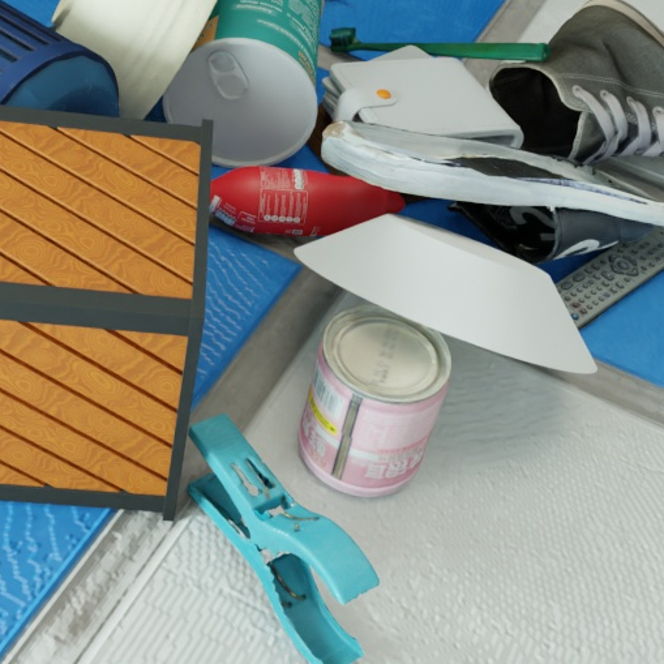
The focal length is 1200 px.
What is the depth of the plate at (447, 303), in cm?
65.1
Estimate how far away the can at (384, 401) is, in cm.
60.7
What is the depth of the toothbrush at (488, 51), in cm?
86.9
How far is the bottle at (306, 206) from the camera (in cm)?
74.7
